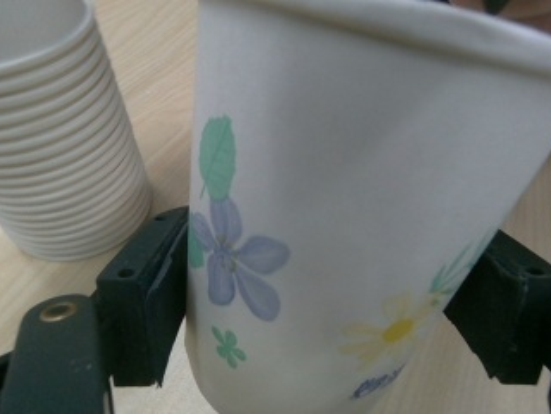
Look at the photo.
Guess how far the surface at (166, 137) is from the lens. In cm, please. 24.6 cm
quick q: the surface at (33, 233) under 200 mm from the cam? yes
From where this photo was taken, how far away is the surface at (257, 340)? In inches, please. 2.7 in
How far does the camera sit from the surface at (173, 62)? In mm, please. 306 mm
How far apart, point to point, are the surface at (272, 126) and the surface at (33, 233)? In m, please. 0.158 m
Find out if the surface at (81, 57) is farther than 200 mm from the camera no
